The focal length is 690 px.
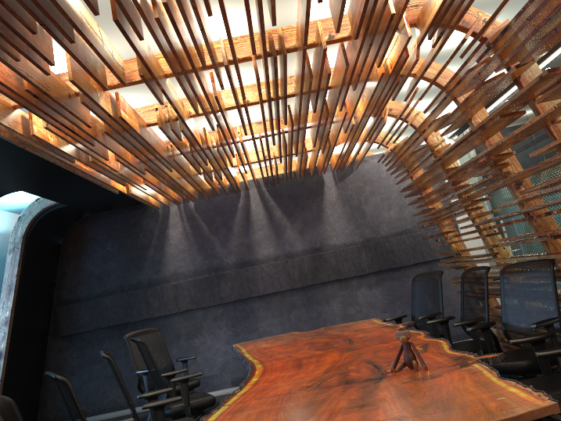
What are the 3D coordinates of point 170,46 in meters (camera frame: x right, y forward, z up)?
(-0.65, 3.95, 0.96)

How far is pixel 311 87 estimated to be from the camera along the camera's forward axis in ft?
18.3

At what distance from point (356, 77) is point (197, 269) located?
20.3 feet

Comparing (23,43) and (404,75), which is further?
(404,75)

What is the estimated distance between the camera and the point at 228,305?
11126 millimetres

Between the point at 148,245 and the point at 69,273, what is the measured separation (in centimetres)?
133

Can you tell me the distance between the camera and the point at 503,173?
6086 mm

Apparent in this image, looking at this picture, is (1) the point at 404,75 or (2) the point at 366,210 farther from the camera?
(2) the point at 366,210

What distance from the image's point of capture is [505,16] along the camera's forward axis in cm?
689

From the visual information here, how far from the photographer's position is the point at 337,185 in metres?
11.3

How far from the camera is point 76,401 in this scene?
4099mm

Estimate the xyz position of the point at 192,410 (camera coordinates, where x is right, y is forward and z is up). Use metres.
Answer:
(-0.82, 6.70, -1.80)

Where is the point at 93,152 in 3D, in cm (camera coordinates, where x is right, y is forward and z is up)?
(-172, 624, 52)

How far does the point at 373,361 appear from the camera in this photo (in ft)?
16.8

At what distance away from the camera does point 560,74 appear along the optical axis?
4.05 meters

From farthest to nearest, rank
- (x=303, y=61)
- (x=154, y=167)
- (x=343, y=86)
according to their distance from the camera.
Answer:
(x=154, y=167), (x=343, y=86), (x=303, y=61)

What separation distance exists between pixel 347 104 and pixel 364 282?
4.60 meters

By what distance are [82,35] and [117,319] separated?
26.7ft

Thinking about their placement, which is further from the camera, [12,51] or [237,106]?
[237,106]

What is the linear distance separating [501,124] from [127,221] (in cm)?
721

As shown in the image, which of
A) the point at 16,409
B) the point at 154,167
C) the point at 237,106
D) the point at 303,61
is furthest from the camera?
the point at 154,167

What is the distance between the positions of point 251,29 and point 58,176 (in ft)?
14.3

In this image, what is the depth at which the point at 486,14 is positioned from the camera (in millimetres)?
5019
